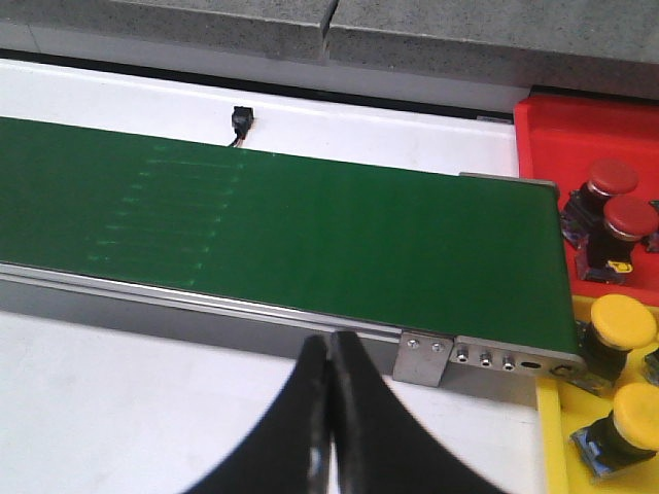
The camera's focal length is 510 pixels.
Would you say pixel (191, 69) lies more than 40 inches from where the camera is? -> nope
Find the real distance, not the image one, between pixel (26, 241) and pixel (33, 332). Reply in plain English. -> The distance separating pixel (26, 241) and pixel (33, 332) is roughly 3.1 inches.
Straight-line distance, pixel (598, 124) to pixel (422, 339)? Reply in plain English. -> Pixel (598, 124) and pixel (422, 339) sit about 14.3 inches from each other.
